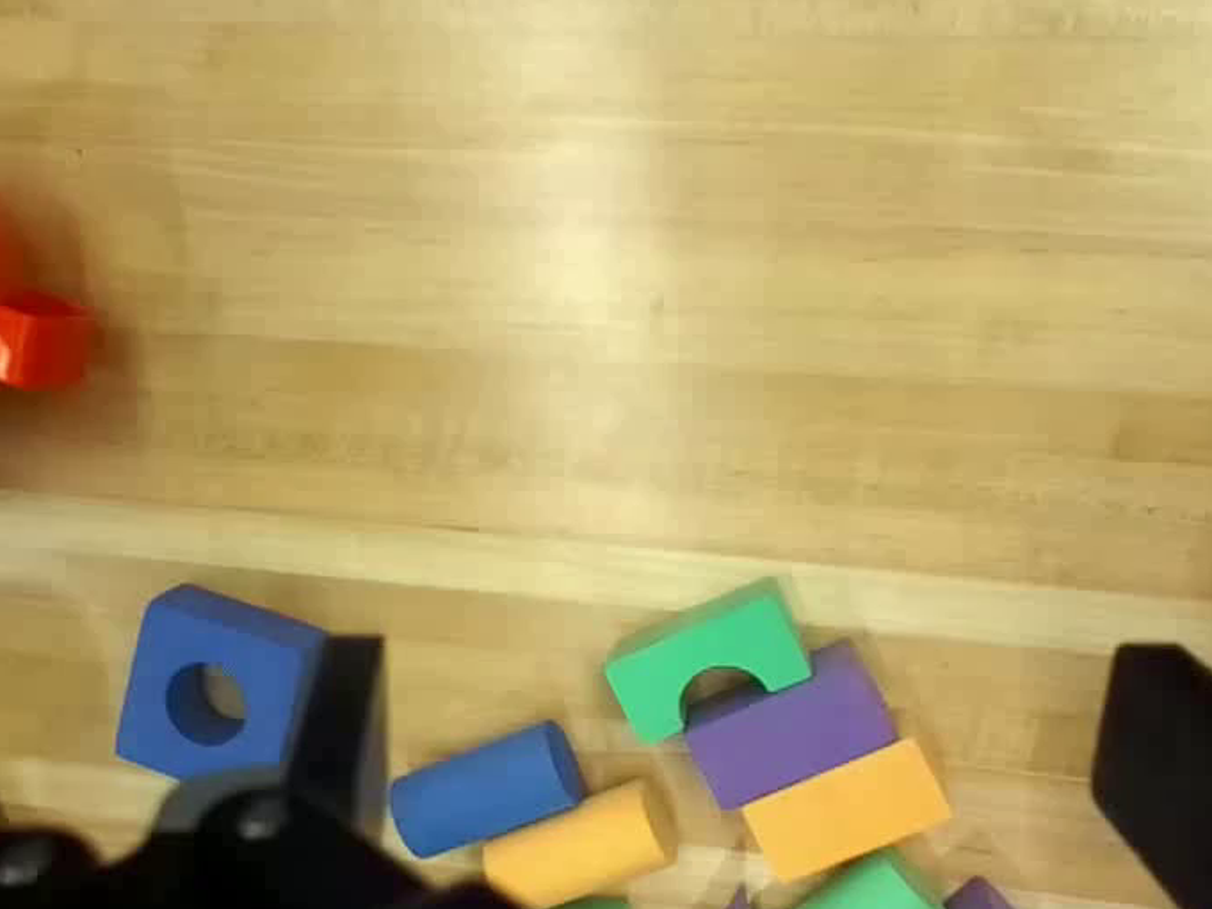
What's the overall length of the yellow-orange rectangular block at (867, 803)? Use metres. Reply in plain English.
That's around 0.074 meters.

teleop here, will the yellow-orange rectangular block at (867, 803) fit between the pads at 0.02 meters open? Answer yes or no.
No

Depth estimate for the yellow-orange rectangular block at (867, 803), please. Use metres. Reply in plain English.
The camera is 0.520 meters from the yellow-orange rectangular block at (867, 803).

